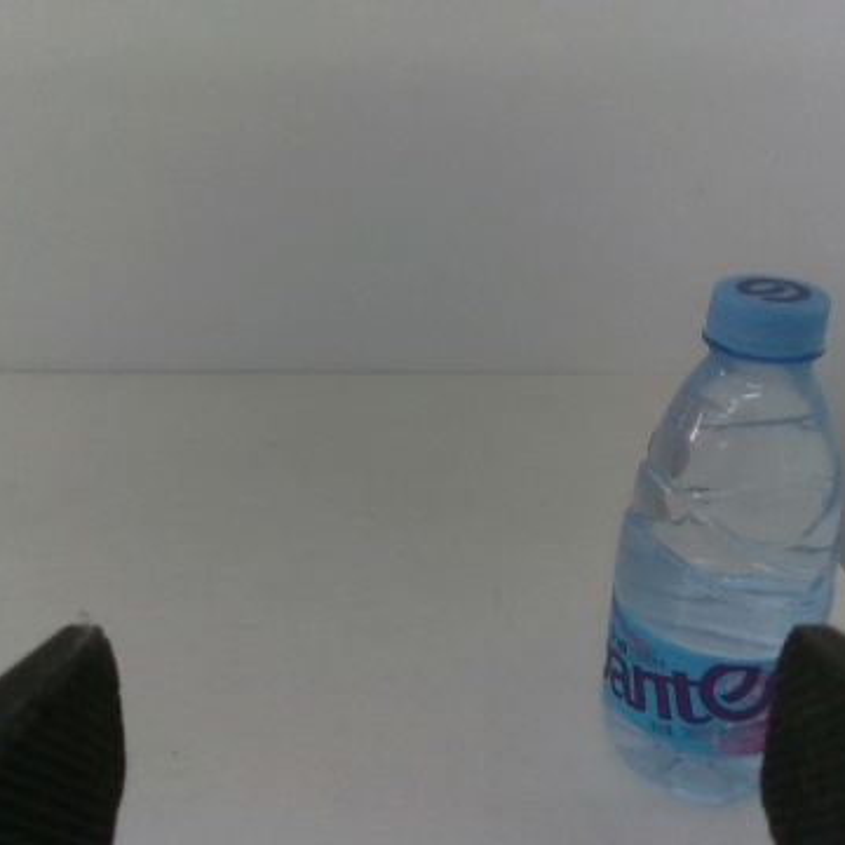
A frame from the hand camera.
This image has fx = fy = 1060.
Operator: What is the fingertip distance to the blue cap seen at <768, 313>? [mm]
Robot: 190 millimetres
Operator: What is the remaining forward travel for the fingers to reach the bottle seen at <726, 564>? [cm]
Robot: 16.7 centimetres
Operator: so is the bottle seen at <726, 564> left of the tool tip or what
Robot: nope
